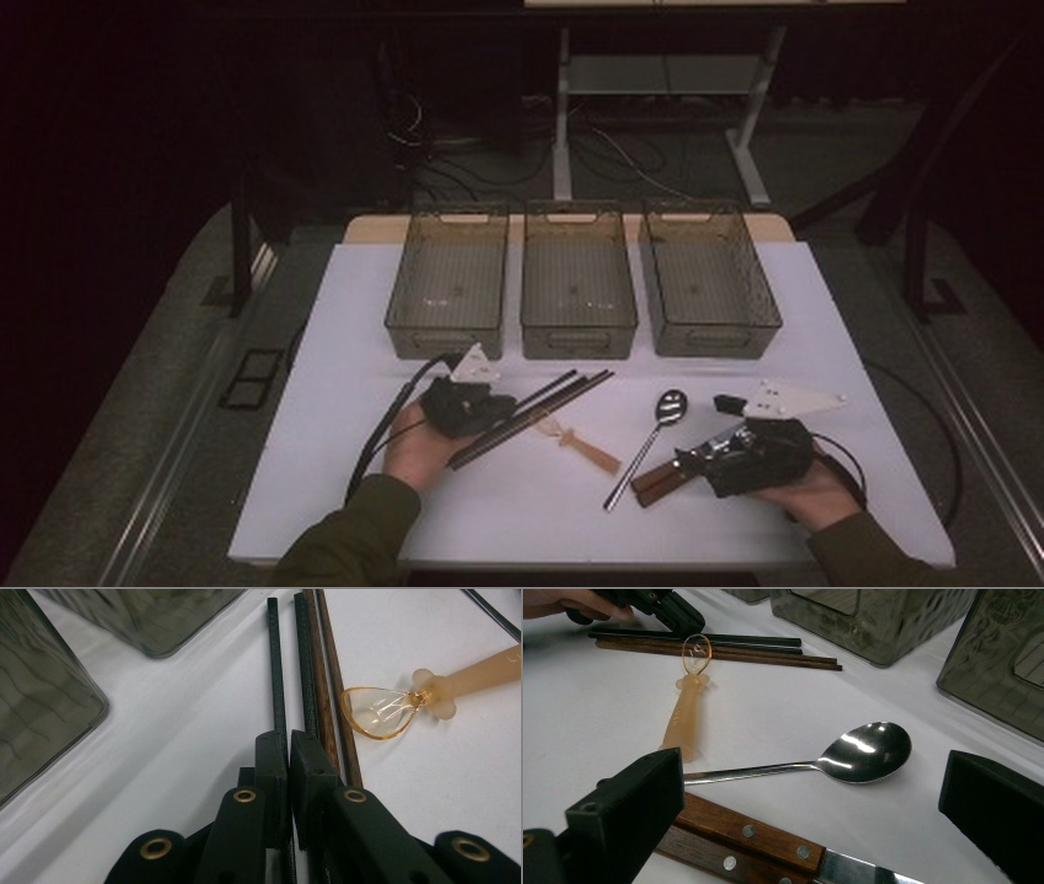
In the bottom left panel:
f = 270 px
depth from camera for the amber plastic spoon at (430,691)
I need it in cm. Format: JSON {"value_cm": 12.5}
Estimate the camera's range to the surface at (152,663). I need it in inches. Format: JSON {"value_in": 5.4}
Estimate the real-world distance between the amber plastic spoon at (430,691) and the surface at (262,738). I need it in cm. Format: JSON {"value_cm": 8.6}
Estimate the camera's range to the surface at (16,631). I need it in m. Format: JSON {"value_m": 0.076}
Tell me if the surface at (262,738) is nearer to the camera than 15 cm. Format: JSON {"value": true}
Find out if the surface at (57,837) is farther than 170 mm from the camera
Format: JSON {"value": false}
